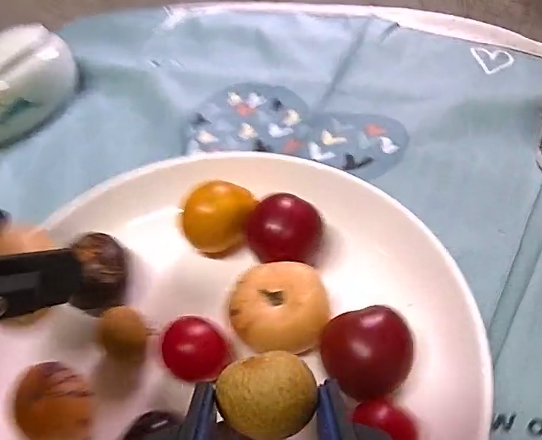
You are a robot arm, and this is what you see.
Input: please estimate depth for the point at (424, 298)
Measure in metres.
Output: About 0.191 metres.
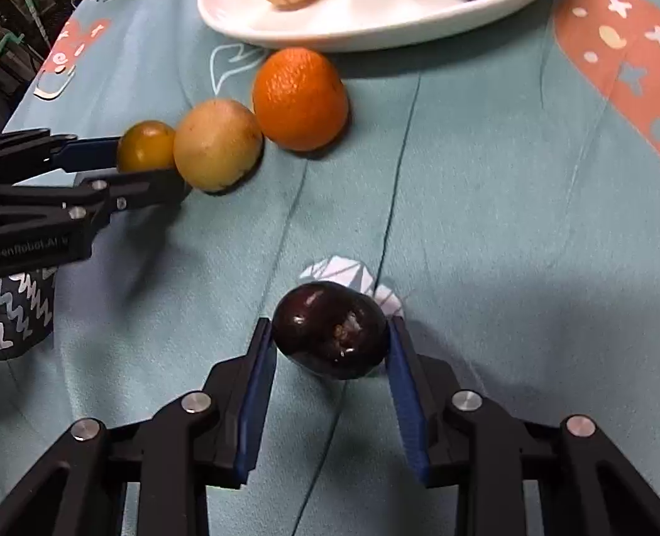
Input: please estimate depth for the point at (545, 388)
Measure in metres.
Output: About 0.109 metres.
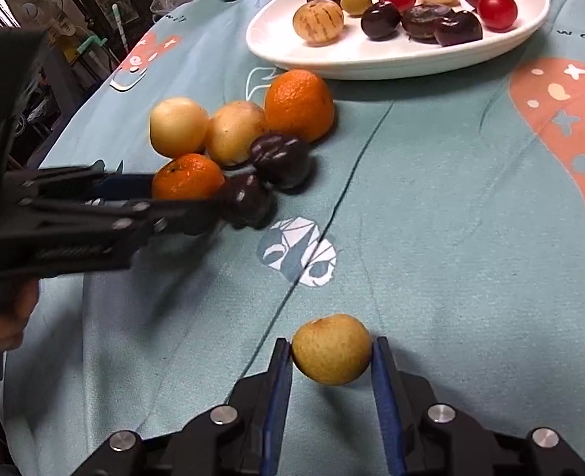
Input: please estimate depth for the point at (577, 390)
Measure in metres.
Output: About 0.088 metres.
